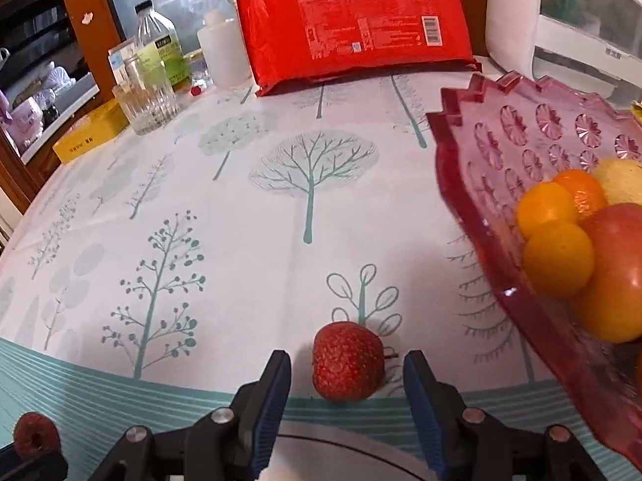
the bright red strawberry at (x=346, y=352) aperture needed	2.7 centimetres
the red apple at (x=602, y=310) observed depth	9.3 centimetres
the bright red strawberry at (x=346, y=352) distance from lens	10.8 centimetres
